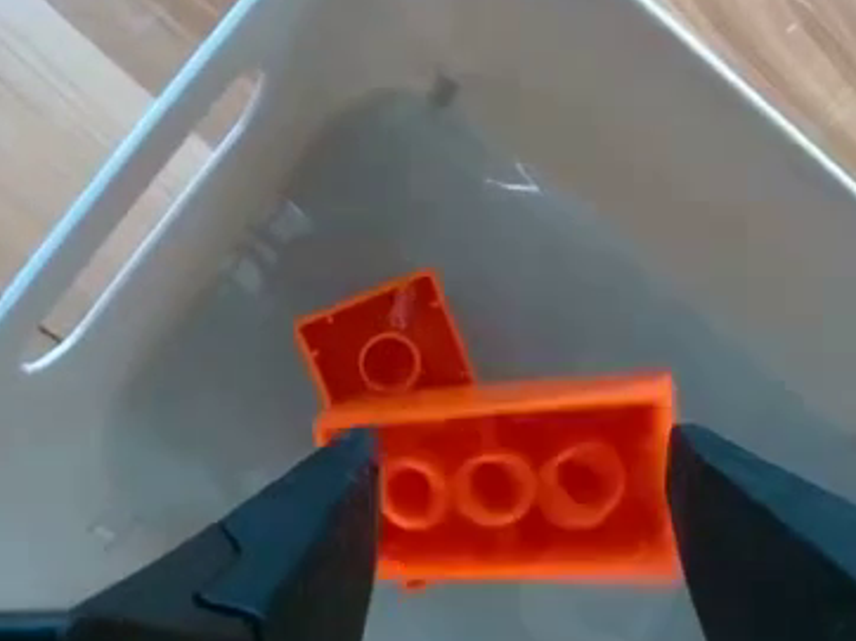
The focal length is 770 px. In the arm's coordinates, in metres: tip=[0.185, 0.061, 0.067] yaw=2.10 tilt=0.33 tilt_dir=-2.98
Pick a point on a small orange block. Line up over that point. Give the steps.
Small orange block: pixel (379, 346)
Going straight down, the gripper lands at: (513, 437)
Offset right in the picture ≈ -0.021 m
Offset up in the picture ≈ 0.012 m
Picture right, in the arm's axes = (cos(yaw), sin(yaw)) = (cos(2.10), sin(2.10)) = (-0.505, 0.863)
Picture up, in the arm's axes = (-sin(yaw), cos(yaw)) = (-0.863, -0.505)
Move = offset right × picture right + offset up × picture up = -0.021 × (-0.505, 0.863) + 0.012 × (-0.863, -0.505) = (0.000, -0.024) m
Goal = tip + move = (0.185, 0.061) + (0.000, -0.024) = (0.185, 0.037) m
Distance to move = √(0.000² + (-0.024)²) = 0.024 m
Lined up already (within 0.02 m)? 0.024 ≥ 0.02, so no
